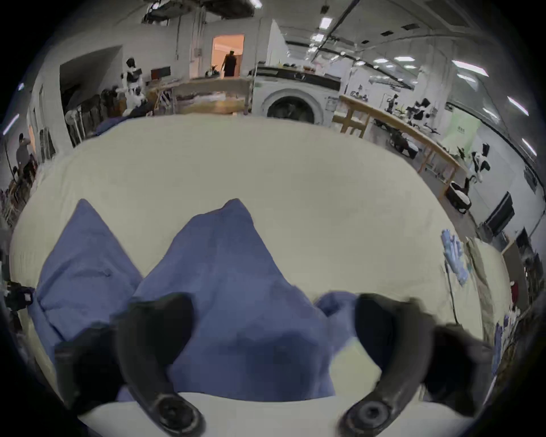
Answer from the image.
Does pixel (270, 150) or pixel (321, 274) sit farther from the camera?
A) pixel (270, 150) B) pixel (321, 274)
A)
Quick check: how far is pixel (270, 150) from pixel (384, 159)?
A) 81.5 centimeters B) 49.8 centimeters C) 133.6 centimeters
B)
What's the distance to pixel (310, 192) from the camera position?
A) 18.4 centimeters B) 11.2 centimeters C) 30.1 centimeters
C)
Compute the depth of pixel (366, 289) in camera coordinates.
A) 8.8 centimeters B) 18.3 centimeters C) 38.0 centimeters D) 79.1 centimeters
B)
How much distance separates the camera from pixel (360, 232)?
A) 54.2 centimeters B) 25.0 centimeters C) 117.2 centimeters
B)
